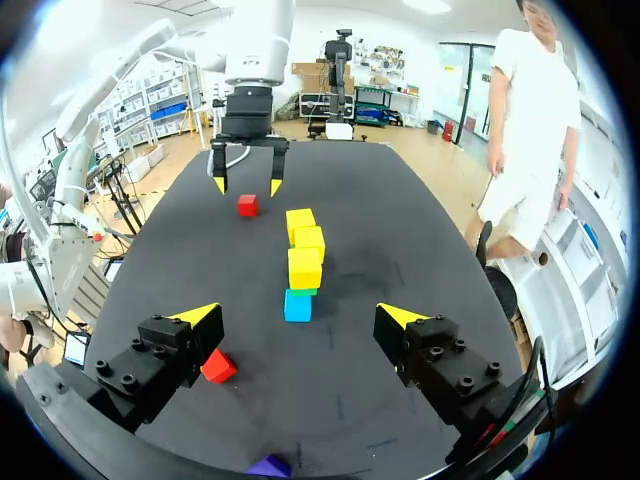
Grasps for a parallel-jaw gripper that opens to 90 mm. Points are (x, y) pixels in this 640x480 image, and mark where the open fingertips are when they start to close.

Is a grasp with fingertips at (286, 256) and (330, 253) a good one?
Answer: Yes

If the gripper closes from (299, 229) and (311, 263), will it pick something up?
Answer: No

